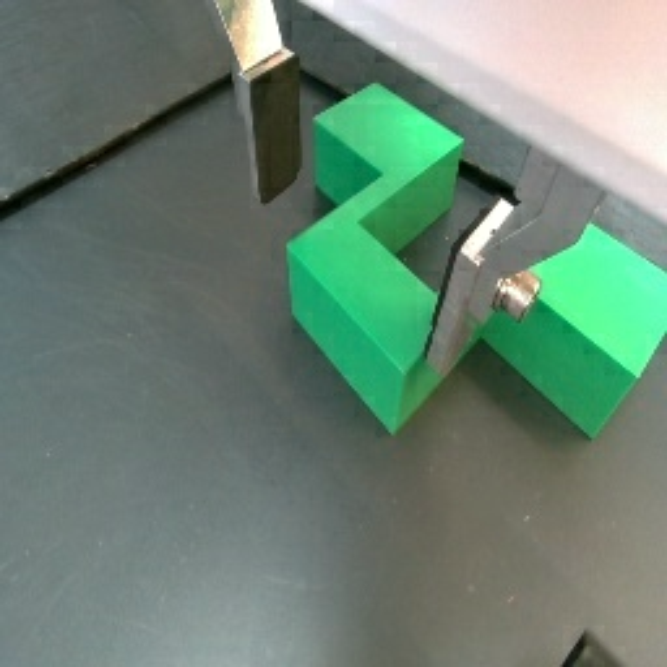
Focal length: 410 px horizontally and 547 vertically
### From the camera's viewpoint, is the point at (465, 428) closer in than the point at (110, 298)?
Yes.

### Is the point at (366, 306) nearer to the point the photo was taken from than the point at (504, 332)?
Yes.

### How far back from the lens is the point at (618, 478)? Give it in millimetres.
143

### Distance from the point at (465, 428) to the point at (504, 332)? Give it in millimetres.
35

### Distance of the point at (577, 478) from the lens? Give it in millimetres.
143

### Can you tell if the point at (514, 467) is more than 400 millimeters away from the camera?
No.

